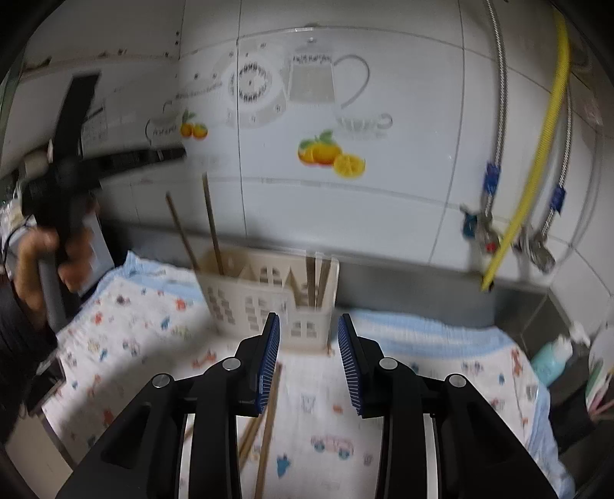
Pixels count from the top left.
the utensil caddy near (268, 296) distance to camera ... 28.3cm
camera range to the surface at (418, 238) ... 34.9cm
less depth (the surface at (300, 344) vs the surface at (406, 137)) ... the surface at (406, 137)
